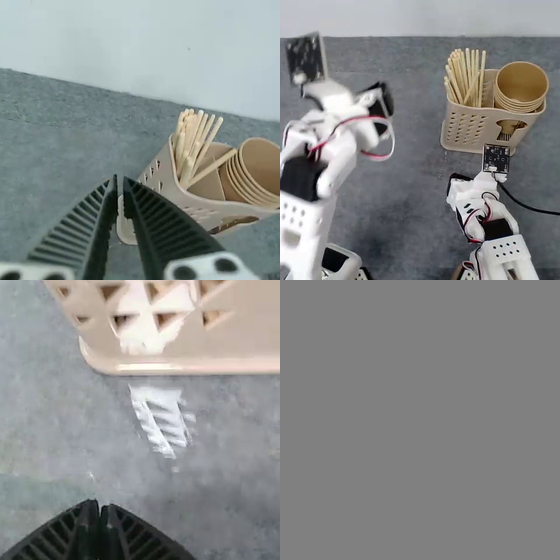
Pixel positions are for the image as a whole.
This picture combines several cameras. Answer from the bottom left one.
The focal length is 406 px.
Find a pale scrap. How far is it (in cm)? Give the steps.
Pixel: (161, 418)
Edge pixels: (141, 428), (180, 407)
Size in the image = √((180 - 141)² + (428 - 407)²) = 44 px
Actual size ≈ 1.8 cm
Distance from the camera = focal length · actual size / size in the image = 406 · 1.8 / 44 = 16.6 cm
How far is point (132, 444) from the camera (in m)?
0.168
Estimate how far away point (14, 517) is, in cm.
17.0
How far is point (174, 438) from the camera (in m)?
0.165
